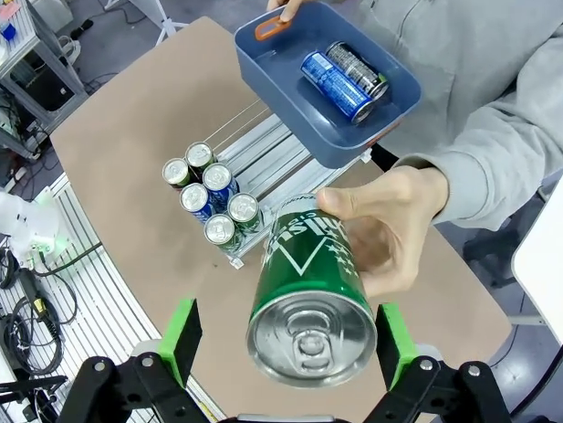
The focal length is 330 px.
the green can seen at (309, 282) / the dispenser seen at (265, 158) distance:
0.602 m
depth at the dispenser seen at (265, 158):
0.718 m
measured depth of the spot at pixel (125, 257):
0.682 m
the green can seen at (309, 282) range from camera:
0.136 m
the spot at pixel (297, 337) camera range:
0.137 m
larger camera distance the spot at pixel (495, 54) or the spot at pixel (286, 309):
the spot at pixel (495, 54)
